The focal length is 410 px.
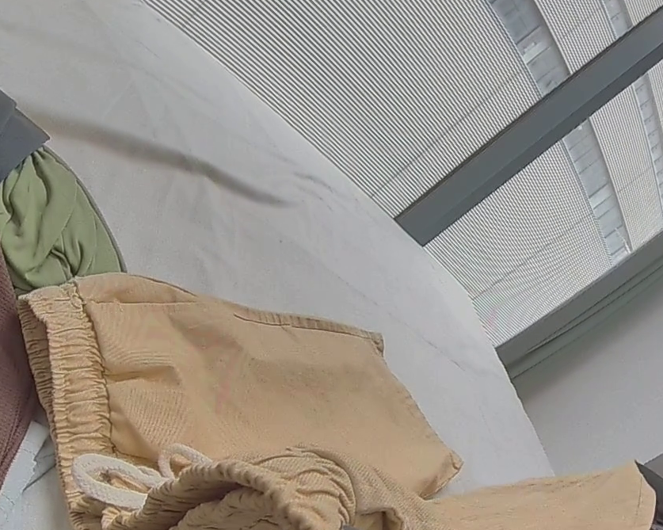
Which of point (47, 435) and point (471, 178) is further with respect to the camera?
point (471, 178)

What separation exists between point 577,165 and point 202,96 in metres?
1.41

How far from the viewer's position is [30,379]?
183 mm

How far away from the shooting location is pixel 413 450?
44.0 cm

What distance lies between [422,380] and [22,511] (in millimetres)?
592

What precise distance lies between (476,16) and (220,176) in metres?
1.06

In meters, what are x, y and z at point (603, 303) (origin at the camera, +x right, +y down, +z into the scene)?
(1.357, 0.155, 1.813)

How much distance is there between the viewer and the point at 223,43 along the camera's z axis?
1.05 metres

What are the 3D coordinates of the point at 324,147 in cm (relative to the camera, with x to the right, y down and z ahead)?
(-2.2, -38.4, 132.6)

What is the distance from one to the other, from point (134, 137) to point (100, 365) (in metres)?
0.32

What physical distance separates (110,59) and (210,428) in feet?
1.80

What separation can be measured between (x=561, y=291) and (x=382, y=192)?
3.681 ft

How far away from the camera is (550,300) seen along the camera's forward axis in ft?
6.37

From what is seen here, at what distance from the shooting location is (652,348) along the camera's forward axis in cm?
164.2

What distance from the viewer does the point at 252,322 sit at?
37.6cm

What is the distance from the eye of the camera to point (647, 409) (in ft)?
5.04

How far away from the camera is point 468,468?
0.57 metres

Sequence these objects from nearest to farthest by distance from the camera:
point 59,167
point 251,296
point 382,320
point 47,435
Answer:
point 47,435 → point 59,167 → point 251,296 → point 382,320

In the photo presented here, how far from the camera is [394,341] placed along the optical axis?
663 mm

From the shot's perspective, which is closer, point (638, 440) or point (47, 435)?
point (47, 435)

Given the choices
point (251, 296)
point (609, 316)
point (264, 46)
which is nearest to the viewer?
point (251, 296)

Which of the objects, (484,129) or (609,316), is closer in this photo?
(484,129)

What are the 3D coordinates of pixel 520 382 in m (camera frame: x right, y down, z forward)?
(1.001, 0.595, 1.985)
